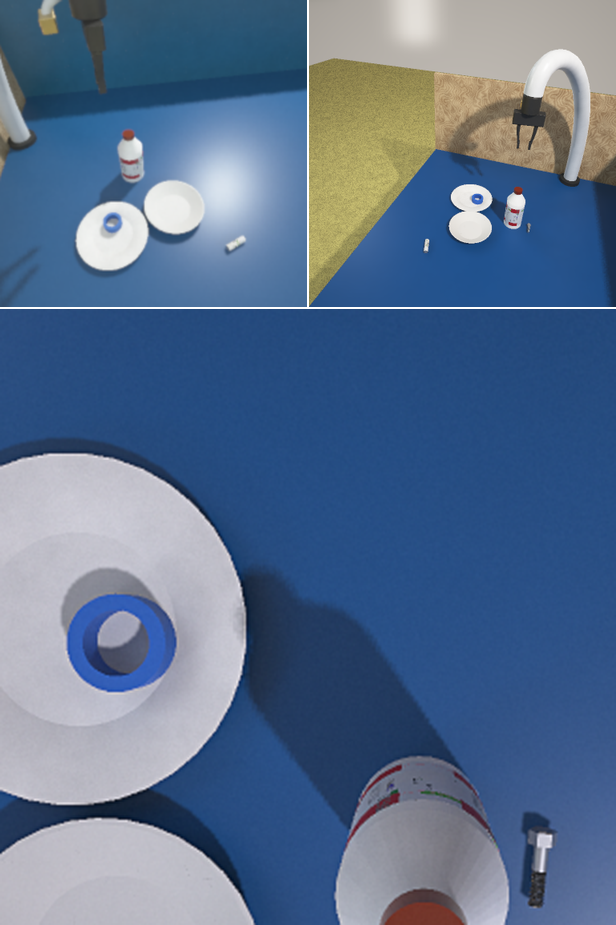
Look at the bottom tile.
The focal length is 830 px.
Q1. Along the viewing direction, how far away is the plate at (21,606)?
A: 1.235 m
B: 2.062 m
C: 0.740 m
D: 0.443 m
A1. D: 0.443 m

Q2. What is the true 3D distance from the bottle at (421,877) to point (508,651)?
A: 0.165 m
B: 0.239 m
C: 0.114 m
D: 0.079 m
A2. A: 0.165 m

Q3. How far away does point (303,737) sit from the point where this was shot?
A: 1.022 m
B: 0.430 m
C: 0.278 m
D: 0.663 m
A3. B: 0.430 m

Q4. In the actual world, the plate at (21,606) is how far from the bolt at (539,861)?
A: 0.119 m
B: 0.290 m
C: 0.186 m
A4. B: 0.290 m

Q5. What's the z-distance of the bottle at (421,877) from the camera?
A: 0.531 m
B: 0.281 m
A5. B: 0.281 m

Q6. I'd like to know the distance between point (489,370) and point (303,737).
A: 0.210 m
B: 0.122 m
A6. A: 0.210 m

